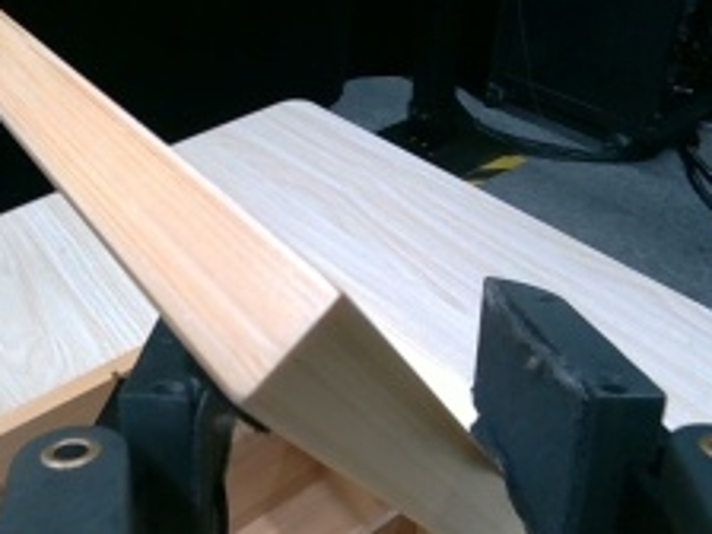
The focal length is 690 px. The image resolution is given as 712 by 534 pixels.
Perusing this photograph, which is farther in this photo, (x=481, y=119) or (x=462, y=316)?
(x=481, y=119)

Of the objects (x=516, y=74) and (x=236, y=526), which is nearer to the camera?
(x=236, y=526)

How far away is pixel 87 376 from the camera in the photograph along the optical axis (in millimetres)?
321

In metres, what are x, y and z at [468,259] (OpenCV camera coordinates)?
(0.080, -0.005, 0.505)

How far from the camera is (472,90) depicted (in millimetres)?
1934

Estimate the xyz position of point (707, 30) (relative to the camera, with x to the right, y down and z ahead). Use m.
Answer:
(0.847, -0.573, 1.765)

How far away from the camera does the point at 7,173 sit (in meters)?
1.031

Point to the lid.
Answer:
[103,160]

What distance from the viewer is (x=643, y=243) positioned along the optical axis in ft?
4.849

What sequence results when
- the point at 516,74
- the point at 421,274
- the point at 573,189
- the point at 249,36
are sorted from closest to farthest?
the point at 421,274, the point at 249,36, the point at 573,189, the point at 516,74

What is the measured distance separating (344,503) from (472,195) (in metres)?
0.299

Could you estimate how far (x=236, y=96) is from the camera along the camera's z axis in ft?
4.662

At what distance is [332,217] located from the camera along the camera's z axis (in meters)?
0.553

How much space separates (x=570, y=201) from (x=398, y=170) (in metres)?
1.095

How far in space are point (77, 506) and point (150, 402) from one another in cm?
1.4

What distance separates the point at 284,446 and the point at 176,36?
1.099 meters

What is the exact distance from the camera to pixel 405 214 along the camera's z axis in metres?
0.551

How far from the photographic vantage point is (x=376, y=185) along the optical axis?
58.6 centimetres
